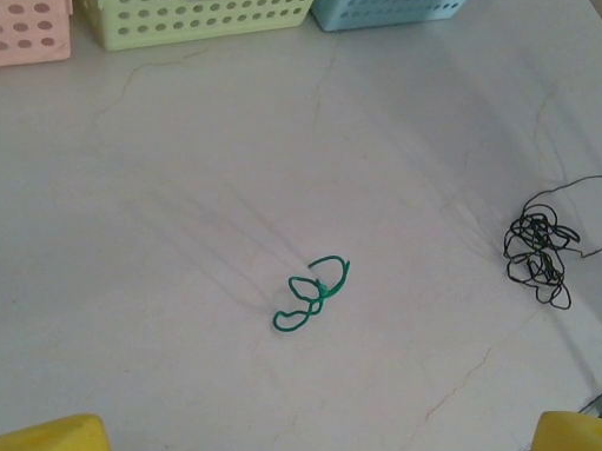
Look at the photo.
Prompt: Which way along the image's horizontal axis does the pink basket at 14,24 need to go to meet the blue basket at 344,5? Reply with left or right.
Response: Right

Prompt: Does sliding the pink basket at 14,24 across to the blue basket at 344,5 bring it closer to the camera or take it farther from the camera?
Response: Farther

